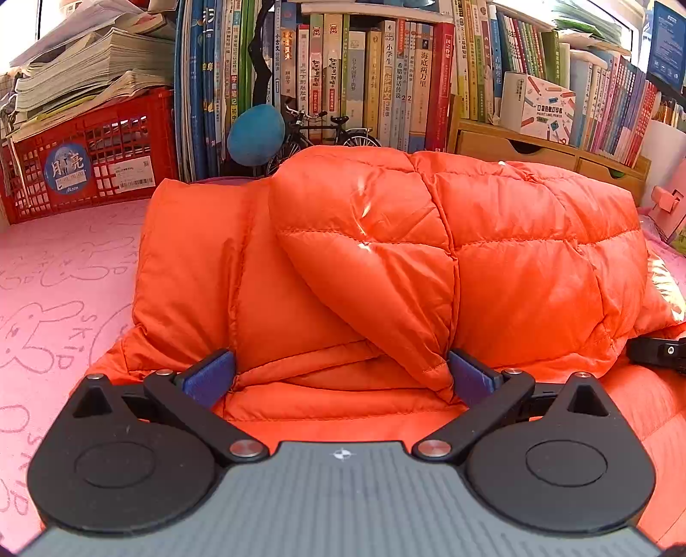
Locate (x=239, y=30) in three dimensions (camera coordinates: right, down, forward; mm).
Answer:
(-122, -293, 280)

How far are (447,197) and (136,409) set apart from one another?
0.544 ft

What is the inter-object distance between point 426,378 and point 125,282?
22.4 centimetres

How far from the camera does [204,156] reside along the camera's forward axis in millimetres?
360

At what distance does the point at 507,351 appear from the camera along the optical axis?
137 mm

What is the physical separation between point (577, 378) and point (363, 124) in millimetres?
422

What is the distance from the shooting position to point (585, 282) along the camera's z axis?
13.5cm

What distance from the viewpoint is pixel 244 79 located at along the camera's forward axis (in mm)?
323

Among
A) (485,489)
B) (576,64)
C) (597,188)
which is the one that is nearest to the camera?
(485,489)

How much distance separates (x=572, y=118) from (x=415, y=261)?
0.469m

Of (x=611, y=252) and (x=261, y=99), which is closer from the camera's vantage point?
(x=611, y=252)

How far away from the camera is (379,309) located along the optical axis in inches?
5.08

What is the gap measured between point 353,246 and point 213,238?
7.4 centimetres

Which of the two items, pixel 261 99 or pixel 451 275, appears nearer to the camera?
pixel 451 275

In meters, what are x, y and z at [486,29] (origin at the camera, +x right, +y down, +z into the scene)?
(0.219, -0.376, 0.339)

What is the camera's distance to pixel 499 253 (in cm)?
14.3

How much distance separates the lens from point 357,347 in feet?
0.445

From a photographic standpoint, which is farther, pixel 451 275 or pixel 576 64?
pixel 576 64

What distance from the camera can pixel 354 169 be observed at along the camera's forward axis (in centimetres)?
16.5

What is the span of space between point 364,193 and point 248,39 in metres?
0.309

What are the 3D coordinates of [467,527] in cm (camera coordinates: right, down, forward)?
(2.0, 4.0, 3.6)

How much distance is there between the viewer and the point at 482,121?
42.7cm

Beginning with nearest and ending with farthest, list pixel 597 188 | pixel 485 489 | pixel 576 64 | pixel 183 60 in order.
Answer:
pixel 485 489 → pixel 597 188 → pixel 183 60 → pixel 576 64
